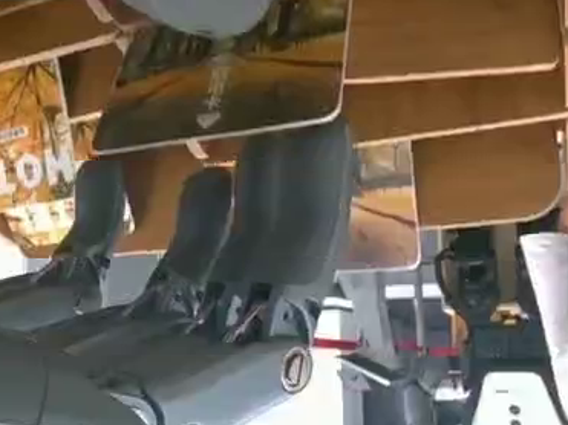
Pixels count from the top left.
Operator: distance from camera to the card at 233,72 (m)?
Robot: The card at 233,72 sits about 0.144m away.
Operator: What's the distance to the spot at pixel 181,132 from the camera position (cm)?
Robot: It's 14.4cm away.
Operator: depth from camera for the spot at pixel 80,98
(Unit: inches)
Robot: That's 7.4in.
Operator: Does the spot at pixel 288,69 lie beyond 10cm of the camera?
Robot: yep
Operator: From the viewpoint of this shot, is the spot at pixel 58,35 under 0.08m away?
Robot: nope
